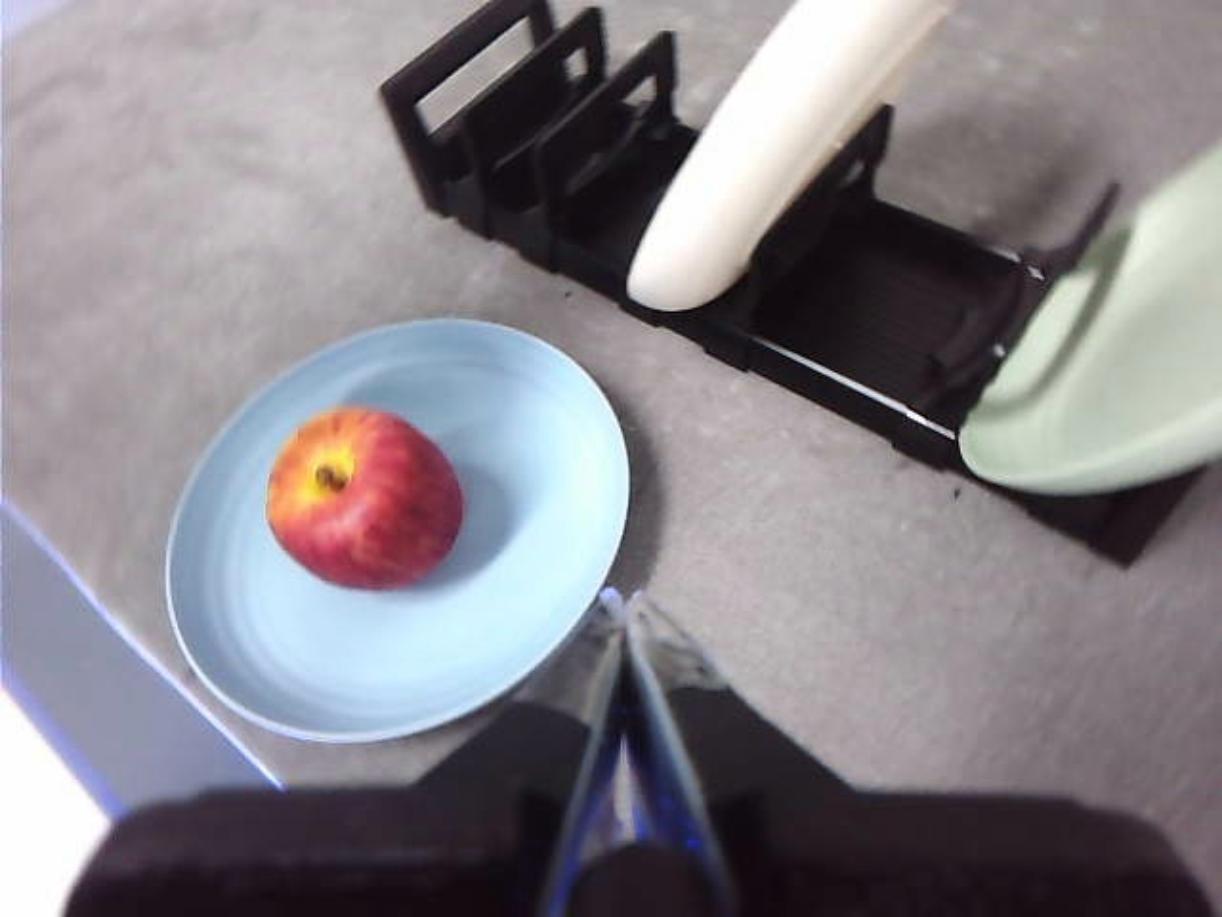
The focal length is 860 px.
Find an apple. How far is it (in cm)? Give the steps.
Pixel: (363, 491)
Edge pixels: (295, 432), (431, 568)
Size in the image = √((431 − 295)² + (568 − 432)²) = 192 px
Actual size ≈ 7.5 cm
Distance from the camera = focal length × actual size / size in the image = 860 × 7.5 / 192 = 33.6 cm
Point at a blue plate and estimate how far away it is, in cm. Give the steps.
Pixel: (319, 660)
Edge pixels: (186, 654), (607, 406)
Size in the image = √((607 − 186)² + (654 − 406)²) = 489 px
Actual size ≈ 20.0 cm
Distance from the camera = focal length × actual size / size in the image = 860 × 20.0 / 489 = 35.2 cm
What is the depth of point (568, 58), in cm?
46.4
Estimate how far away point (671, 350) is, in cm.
42.5
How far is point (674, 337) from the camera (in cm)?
42.9
